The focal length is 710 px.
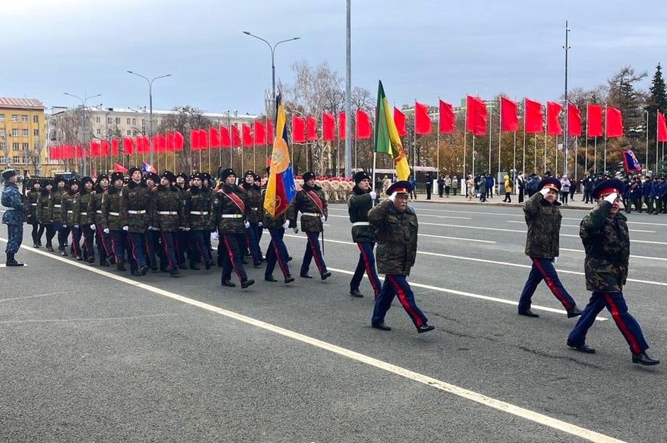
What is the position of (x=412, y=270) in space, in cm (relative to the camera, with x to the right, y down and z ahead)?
(138, 85, 1221)

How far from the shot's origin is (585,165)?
219 ft

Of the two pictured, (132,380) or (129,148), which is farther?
(129,148)

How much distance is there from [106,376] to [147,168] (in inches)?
595

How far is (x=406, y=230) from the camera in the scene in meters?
7.50

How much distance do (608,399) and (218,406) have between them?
2993 mm

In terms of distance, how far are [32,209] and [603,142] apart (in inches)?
2455

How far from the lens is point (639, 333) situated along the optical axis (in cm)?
628

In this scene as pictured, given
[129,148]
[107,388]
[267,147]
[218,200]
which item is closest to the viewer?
[107,388]

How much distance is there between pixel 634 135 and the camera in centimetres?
7331

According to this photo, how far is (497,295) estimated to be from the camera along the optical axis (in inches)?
386

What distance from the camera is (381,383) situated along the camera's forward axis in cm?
588

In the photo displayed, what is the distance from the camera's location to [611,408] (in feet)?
17.1

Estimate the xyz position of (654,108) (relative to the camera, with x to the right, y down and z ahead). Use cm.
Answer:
(3255, -1150, 7162)

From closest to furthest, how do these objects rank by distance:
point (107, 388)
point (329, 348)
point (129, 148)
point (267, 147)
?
point (107, 388)
point (329, 348)
point (267, 147)
point (129, 148)

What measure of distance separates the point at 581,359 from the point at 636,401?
1198 mm

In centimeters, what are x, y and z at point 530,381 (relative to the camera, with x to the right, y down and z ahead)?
(165, 134, 590)

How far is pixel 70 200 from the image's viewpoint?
1475 cm

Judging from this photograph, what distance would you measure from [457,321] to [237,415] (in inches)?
148

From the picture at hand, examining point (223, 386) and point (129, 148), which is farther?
point (129, 148)

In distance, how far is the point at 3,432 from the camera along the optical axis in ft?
16.0

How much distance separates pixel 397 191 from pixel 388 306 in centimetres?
129

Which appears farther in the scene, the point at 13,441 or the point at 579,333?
the point at 579,333
